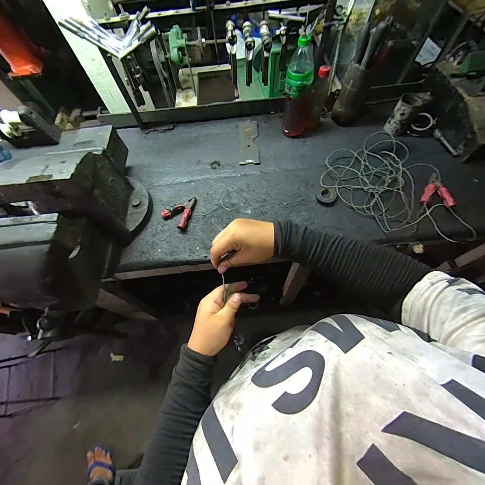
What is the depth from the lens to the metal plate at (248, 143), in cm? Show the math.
Opposite edges: (247, 120), (249, 164)
Actual size parallel to the image plane ≈ 15.8 cm
Apparent size = √((249 − 247)² + (164 − 120)²) = 44 px
Focal length ≈ 220 px
Distance = focal length × actual size / apparent size = 220 × 15.8 / 44 = 79.0 cm
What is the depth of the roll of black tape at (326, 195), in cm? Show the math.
Opposite edges: (316, 196), (337, 196)
Actual size parallel to the image plane ≈ 6.4 cm
Apparent size = 337 − 316 = 21 px
Distance = focal length × actual size / apparent size = 220 × 6.4 / 21 = 67.0 cm
